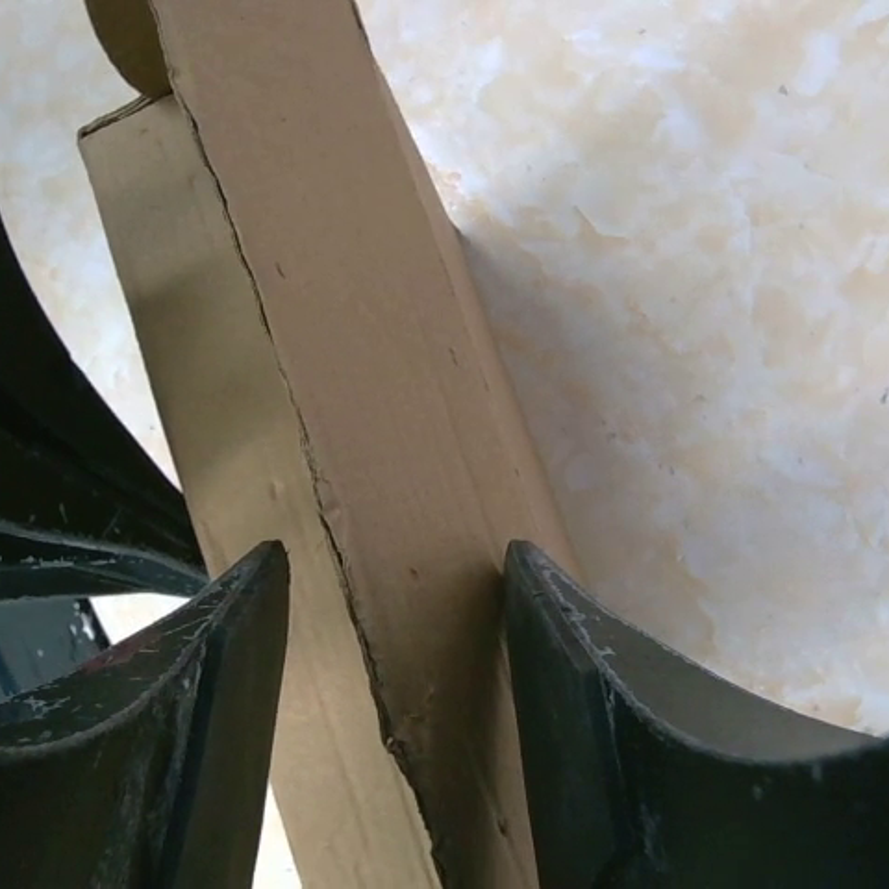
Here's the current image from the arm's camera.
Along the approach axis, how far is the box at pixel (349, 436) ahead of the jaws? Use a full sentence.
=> Along where the gripper points, the separation between its tips and the box is 0.6 in.
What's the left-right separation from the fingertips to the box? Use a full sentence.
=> The horizontal offset in the image from the tool tip to the box is 0.3 in to the left.
